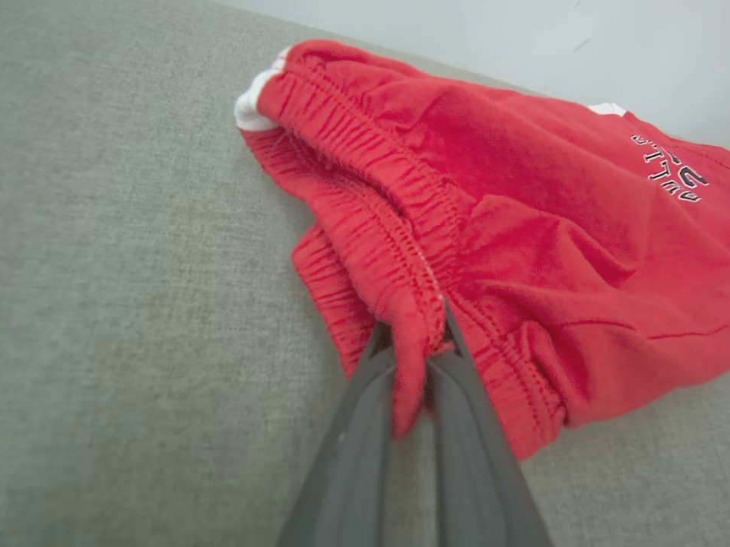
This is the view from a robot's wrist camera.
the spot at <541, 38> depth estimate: 368 millimetres.
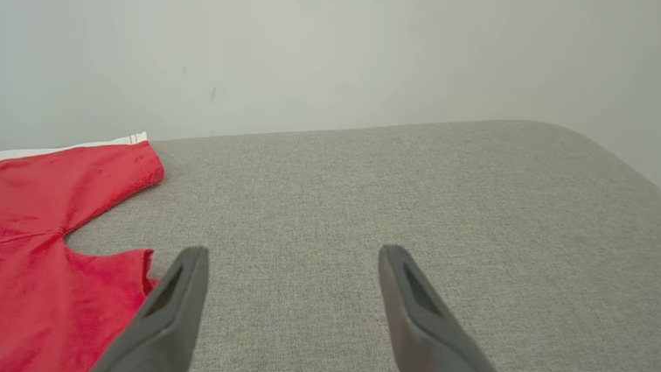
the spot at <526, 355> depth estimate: 215 millimetres.
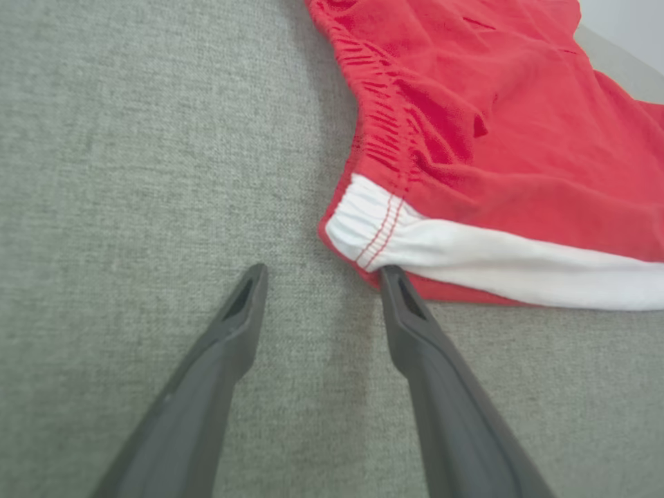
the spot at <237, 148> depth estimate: 101 millimetres.
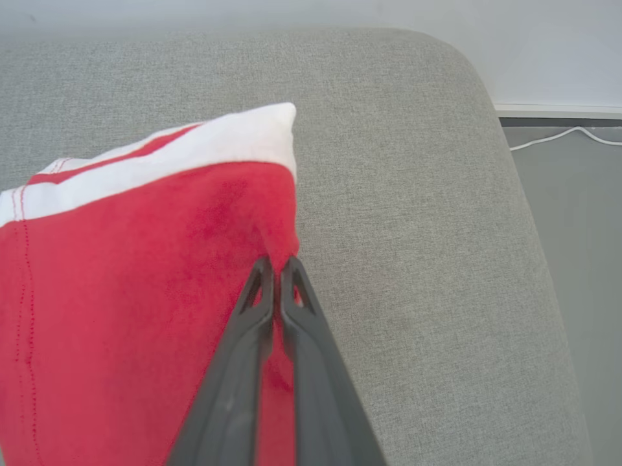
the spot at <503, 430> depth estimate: 214 millimetres.
